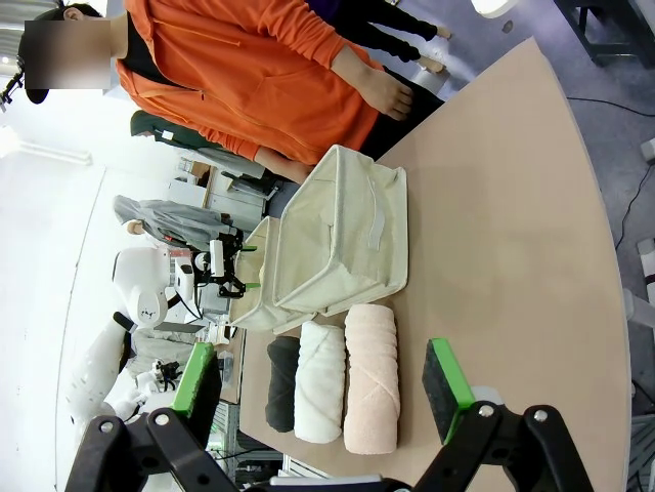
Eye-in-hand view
In reality, the white towel @ 319,382 is 87 mm wide.
Between the dark grey towel @ 281,384 and the pink towel @ 370,378, the distance is 326 mm.
Along the camera's viewing axis, the white towel @ 319,382 is 616 mm out.
